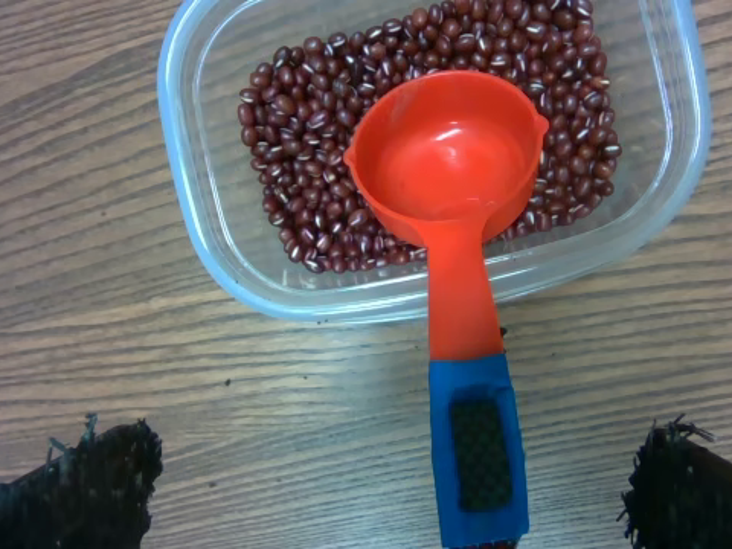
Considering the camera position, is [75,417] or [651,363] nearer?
[651,363]

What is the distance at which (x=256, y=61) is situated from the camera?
0.661ft

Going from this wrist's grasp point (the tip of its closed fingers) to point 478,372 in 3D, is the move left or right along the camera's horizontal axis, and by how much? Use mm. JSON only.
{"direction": "right", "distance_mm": 23}

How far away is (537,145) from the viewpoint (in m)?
0.156

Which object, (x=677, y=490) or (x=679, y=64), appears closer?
(x=677, y=490)

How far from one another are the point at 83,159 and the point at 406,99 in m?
0.167

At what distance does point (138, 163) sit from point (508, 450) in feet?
0.697

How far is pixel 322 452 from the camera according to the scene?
0.768 feet

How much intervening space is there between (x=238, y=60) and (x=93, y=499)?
0.156m

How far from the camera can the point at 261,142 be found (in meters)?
0.191

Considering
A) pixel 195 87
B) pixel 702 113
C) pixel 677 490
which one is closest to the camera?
pixel 677 490

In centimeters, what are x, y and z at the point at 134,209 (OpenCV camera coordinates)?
(-11.0, -3.1, 24.5)

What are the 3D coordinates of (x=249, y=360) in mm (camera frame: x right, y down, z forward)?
(-54, 41, 239)

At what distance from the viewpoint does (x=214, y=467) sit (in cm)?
24.5

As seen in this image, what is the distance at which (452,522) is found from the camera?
12.1 centimetres

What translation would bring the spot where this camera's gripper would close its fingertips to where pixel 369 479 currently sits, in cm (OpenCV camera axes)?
(-0.5, 6.1, 13.6)

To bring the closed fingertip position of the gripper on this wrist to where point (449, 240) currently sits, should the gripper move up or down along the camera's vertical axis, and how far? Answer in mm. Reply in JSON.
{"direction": "up", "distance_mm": 45}

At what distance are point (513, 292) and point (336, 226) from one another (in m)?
0.078

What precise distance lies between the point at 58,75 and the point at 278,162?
13.9cm

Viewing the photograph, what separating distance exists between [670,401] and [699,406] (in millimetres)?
12

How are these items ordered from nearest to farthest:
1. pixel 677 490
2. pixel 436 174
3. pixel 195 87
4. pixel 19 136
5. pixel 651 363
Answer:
pixel 677 490
pixel 195 87
pixel 436 174
pixel 651 363
pixel 19 136

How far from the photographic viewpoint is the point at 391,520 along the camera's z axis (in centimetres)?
23.0

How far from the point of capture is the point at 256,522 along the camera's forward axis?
24.3cm

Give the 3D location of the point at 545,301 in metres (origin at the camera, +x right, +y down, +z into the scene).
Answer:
(0.078, 0.012, 0.211)

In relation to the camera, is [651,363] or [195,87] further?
[651,363]

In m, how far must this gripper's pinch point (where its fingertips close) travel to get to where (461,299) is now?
0.056

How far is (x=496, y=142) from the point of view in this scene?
0.177m
